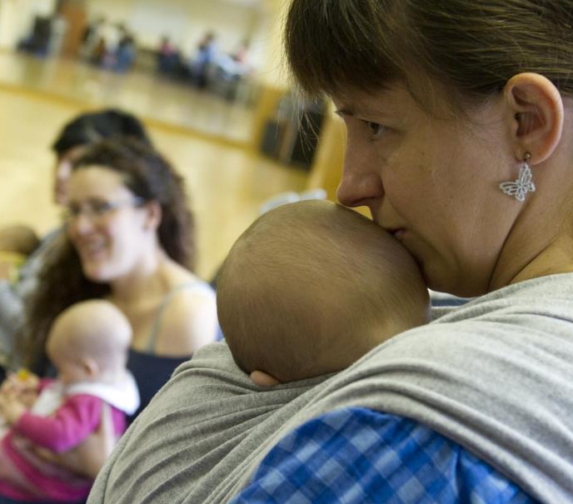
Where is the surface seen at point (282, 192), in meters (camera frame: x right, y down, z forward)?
(-0.06, -0.78, 13.53)

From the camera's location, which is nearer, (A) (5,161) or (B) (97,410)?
(B) (97,410)

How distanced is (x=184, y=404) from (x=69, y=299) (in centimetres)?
181

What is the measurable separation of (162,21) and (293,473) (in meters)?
38.9

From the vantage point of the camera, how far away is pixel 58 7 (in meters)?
36.3

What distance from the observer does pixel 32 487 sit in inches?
84.0

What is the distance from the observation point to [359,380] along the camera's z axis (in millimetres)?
775

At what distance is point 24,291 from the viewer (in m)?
3.10

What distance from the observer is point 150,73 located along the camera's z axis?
3453 centimetres

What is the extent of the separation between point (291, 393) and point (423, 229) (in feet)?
0.63

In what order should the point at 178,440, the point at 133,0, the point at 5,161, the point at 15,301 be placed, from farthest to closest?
the point at 133,0, the point at 5,161, the point at 15,301, the point at 178,440

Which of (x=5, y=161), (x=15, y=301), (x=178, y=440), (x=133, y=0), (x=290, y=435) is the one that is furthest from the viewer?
(x=133, y=0)

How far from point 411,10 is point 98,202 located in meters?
1.88

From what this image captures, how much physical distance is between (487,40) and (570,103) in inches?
3.7

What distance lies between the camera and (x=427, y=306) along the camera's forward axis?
98cm

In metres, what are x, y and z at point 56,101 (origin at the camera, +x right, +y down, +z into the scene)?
(-4.21, -2.76, 18.46)

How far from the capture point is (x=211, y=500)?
0.86 meters

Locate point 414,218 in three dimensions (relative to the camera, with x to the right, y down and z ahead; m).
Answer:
(0.11, -0.03, 0.93)

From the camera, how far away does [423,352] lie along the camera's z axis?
2.50 feet

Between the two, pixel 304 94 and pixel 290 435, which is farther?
pixel 304 94

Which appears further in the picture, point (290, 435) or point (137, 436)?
point (137, 436)

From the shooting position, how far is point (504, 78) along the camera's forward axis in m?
0.86

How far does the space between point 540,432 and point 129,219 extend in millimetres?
2023
